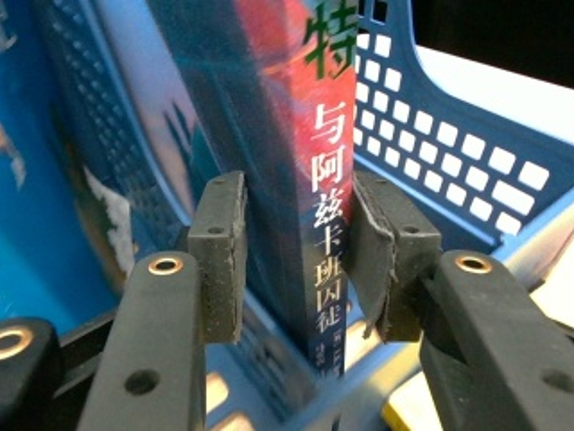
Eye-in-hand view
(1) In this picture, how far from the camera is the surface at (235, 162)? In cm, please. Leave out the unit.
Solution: 10.4
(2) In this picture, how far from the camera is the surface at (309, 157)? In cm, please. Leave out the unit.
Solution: 9.1
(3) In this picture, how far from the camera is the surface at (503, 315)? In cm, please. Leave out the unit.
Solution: 6.2
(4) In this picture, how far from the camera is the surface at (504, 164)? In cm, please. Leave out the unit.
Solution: 21.4
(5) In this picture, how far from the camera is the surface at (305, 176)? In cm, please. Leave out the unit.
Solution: 9.3
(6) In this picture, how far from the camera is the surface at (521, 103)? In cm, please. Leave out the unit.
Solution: 38.9
